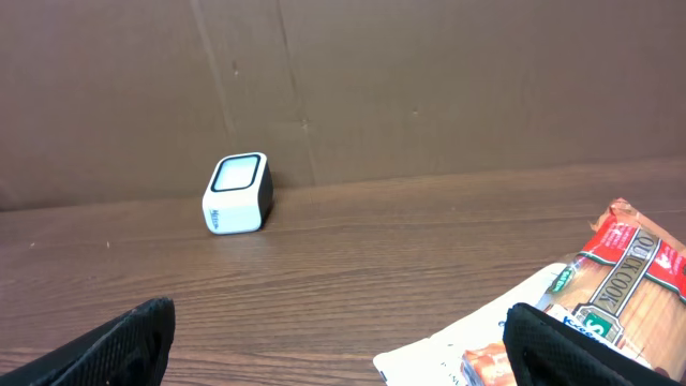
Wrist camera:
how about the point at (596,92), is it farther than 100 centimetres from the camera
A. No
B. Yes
A
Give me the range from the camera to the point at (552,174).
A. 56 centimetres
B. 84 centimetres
A
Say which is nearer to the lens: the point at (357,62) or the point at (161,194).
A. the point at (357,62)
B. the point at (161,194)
A
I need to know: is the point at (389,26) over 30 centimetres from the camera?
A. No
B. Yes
B
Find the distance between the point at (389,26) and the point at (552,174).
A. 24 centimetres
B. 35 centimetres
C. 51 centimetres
B
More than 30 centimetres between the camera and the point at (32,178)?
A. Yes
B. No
A
